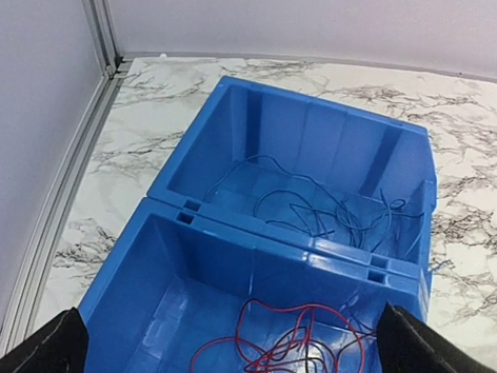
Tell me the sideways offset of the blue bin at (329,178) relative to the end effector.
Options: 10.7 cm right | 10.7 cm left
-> 10.7 cm right
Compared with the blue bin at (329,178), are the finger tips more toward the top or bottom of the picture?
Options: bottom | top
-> bottom
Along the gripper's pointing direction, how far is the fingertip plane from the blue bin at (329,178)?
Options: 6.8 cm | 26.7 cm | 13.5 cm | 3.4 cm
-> 26.7 cm
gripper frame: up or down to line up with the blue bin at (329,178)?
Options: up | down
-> down
